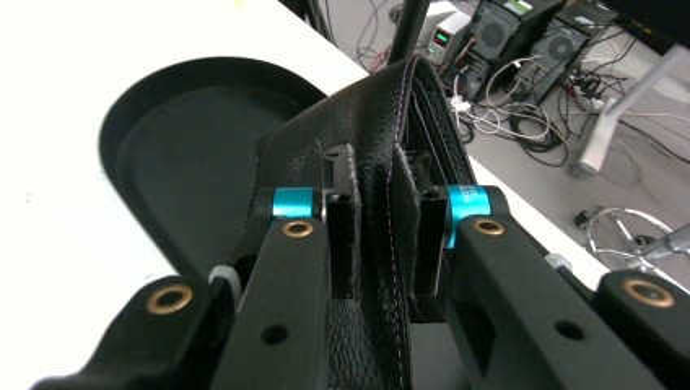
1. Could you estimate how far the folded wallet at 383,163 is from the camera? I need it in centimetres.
11.6 centimetres.
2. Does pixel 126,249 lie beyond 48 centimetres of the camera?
No.
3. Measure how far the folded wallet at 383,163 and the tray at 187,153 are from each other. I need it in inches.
7.3 inches.
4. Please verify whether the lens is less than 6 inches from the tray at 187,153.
No.
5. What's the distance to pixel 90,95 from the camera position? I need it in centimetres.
27.2 centimetres.
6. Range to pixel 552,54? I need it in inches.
49.6 inches.
